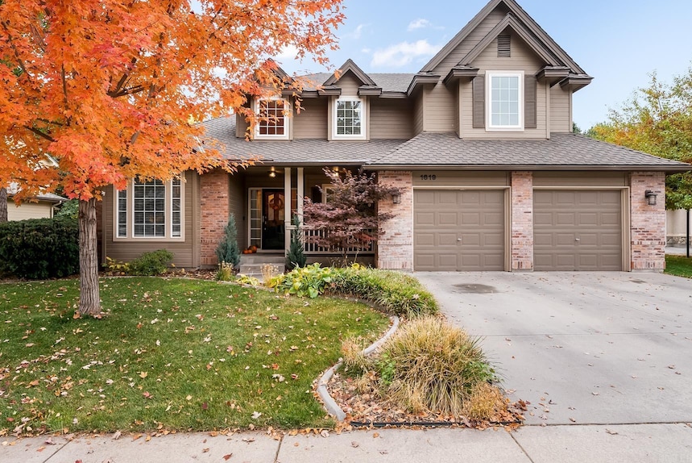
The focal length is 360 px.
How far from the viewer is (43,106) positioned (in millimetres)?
4614

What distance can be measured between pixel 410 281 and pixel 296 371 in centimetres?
385

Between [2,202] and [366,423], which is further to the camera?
[2,202]

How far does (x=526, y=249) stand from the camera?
10891 mm

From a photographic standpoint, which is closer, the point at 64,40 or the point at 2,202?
the point at 64,40

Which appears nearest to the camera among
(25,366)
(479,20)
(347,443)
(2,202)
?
(347,443)

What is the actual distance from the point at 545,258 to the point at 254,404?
1021 centimetres

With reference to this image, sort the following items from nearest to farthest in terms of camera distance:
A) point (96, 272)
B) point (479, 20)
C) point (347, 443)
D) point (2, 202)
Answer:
point (347, 443)
point (96, 272)
point (2, 202)
point (479, 20)

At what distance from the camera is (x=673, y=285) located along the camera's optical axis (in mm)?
8950

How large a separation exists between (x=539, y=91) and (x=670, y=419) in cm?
1145

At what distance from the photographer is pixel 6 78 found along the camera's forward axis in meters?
4.47

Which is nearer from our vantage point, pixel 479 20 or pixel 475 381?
pixel 475 381

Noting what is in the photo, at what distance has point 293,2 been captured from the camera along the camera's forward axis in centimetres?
598

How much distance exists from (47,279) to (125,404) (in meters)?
7.85

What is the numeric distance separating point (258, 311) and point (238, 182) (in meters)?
7.46

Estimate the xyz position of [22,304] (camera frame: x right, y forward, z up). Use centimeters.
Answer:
(-607, 678, -136)

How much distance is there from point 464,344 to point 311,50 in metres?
5.58

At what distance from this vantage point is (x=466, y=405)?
3.41m

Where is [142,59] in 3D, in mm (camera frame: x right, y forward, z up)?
(-2932, 5149, 2475)

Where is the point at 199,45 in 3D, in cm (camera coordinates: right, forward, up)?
(-220, 538, 279)

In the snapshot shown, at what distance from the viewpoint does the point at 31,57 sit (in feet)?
15.1

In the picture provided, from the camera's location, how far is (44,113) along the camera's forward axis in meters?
4.76

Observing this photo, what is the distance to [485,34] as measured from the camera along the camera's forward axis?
12.7 metres
